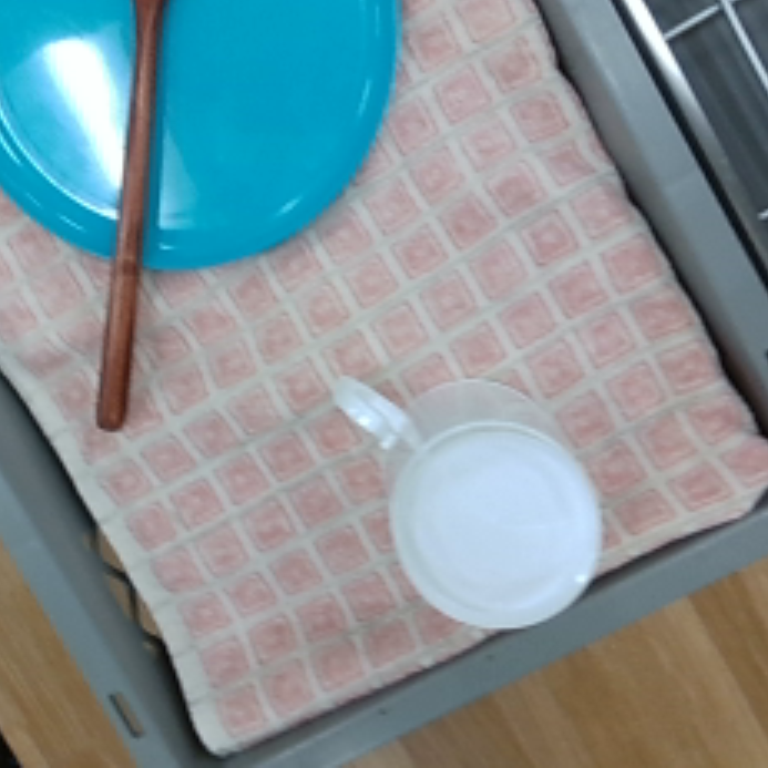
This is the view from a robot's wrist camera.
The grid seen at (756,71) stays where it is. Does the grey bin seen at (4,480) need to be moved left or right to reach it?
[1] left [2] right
[2]
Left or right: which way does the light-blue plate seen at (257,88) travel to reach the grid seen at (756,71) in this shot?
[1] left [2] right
[2]
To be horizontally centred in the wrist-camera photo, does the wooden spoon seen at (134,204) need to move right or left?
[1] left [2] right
[2]
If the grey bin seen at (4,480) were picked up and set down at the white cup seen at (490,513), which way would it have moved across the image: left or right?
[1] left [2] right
[2]
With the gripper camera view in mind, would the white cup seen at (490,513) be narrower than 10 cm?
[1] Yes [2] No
[1]
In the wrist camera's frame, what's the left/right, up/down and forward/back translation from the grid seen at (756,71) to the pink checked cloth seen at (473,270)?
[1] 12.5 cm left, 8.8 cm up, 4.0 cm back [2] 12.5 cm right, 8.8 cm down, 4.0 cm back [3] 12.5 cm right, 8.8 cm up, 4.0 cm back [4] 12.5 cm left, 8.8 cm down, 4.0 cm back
[4]
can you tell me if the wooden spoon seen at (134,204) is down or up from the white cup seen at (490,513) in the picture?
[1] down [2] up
[2]
